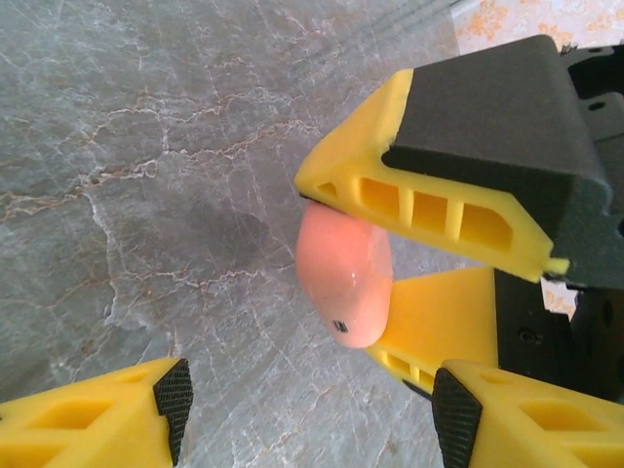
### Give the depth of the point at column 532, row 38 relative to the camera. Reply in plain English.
The picture puts the point at column 532, row 38 at a depth of 9.0 cm.

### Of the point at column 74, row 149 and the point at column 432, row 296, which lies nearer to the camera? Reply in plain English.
Of the two, the point at column 74, row 149 and the point at column 432, row 296, the one nearest the camera is the point at column 74, row 149.

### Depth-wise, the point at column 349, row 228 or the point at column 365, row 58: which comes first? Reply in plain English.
Of the point at column 349, row 228 and the point at column 365, row 58, the one in front from the camera's view is the point at column 349, row 228.

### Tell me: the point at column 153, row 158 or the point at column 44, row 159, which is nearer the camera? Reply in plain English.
Out of the point at column 153, row 158 and the point at column 44, row 159, closest to the camera is the point at column 44, row 159.

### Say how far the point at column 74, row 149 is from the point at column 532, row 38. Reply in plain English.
The point at column 532, row 38 lies at a distance from the point at column 74, row 149 of about 12.7 cm.

